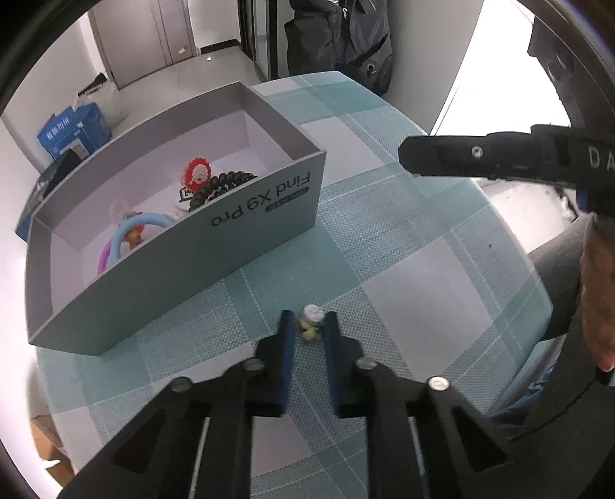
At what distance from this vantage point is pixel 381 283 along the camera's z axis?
0.446 feet

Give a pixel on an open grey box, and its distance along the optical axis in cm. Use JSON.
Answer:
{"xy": [246, 227], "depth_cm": 10.5}

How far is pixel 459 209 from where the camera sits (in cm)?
16.0

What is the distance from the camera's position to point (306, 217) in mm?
132

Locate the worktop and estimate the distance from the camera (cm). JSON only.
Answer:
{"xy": [414, 292], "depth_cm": 13.5}

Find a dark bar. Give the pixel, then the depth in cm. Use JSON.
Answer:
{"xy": [480, 157], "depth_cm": 6.8}

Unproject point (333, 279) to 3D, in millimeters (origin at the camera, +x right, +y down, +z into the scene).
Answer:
(15, 10, 136)

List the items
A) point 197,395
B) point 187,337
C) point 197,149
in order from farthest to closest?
point 197,149 > point 187,337 > point 197,395

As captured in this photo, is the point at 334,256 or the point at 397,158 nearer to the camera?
the point at 334,256

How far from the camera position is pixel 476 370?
0.373 ft

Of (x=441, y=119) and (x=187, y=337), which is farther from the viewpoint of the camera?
(x=441, y=119)

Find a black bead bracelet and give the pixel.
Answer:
(219, 186)

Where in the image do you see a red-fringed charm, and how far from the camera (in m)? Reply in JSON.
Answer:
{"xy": [196, 175], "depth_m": 0.134}

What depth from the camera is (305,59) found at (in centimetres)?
32.3

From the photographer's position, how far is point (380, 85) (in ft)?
1.178

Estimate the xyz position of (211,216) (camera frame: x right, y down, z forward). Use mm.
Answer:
(-37, -17, 84)

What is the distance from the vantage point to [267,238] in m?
0.126

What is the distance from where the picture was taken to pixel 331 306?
5.12 inches

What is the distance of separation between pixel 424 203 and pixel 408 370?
4.71 inches

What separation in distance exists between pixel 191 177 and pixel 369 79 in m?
0.374

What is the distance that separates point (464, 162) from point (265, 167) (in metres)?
0.133

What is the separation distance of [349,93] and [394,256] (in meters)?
0.205
